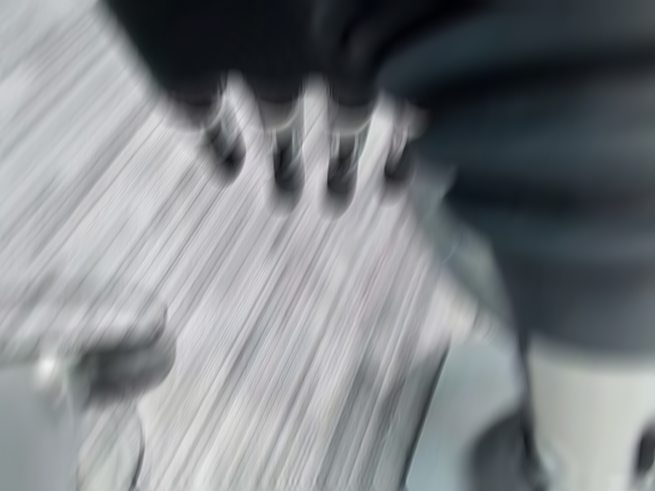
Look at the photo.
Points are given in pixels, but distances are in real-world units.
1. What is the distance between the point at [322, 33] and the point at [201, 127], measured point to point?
Approximately 76 millimetres.
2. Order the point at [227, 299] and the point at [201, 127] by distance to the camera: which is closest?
The point at [201, 127].
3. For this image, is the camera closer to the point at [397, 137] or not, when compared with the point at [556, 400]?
Nope.
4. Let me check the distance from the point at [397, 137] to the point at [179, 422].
Approximately 479 millimetres.
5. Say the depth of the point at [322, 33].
Approximately 61 millimetres.
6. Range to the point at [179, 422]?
Approximately 470 millimetres.
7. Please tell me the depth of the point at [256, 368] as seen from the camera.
Approximately 518 millimetres.
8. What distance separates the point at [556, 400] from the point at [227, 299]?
Approximately 478 millimetres.
